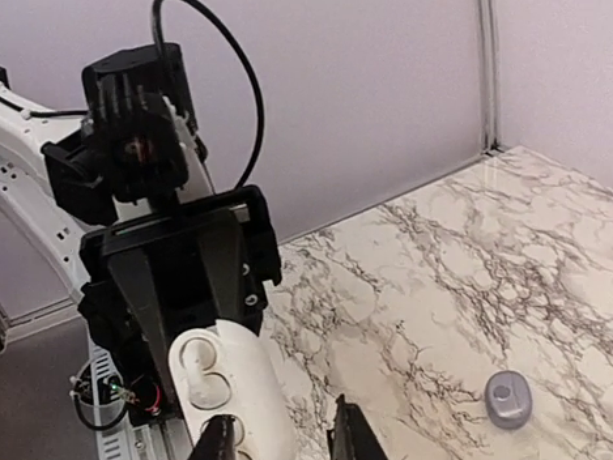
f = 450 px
**Where along the depth axis is the spot at (311, 265), counting from the camera? Roughly is fine.**
66 cm

**How far does the camera sit from the spot at (204, 243)? Roughly is fine.**
20 cm

**If I'm looking through this camera, how far away is the spot at (454, 412)? Roughly is fine.**
42 cm

